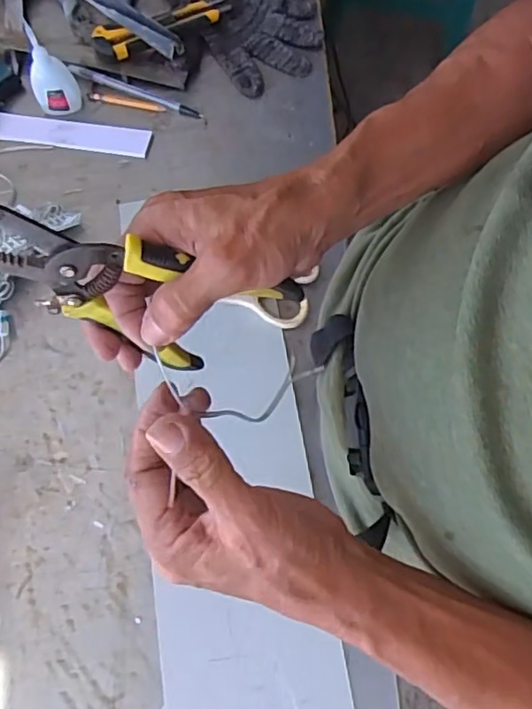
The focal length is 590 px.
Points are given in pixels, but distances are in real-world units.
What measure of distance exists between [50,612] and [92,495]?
9.1cm

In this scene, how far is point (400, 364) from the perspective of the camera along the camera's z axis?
0.326m

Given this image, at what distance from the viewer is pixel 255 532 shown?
274mm

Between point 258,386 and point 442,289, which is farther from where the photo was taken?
point 258,386

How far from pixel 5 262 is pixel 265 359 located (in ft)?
1.041

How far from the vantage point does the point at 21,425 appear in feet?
1.740

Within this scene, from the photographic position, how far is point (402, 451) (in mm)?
327

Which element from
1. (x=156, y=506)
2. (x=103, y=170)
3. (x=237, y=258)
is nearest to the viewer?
(x=237, y=258)

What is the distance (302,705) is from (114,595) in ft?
0.541

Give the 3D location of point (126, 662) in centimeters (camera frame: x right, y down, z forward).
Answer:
(-10.9, 23.5, 48.7)

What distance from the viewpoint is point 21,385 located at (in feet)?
1.769

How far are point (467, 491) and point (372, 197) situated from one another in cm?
15.5

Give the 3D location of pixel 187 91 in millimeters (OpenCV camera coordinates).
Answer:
(-85, -283, 610)

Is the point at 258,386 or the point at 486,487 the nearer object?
the point at 486,487

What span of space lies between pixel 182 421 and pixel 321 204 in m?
0.126

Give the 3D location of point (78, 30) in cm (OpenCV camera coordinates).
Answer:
(-21.0, -36.2, 62.1)

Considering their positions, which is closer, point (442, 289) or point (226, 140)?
point (442, 289)

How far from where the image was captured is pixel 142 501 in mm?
302

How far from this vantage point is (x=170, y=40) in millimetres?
573

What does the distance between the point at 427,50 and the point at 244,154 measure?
1.196m

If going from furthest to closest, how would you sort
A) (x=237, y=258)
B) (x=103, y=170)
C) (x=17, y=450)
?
(x=103, y=170) > (x=17, y=450) > (x=237, y=258)

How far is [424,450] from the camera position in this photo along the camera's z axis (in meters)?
0.316

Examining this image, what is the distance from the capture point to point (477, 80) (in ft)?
1.091
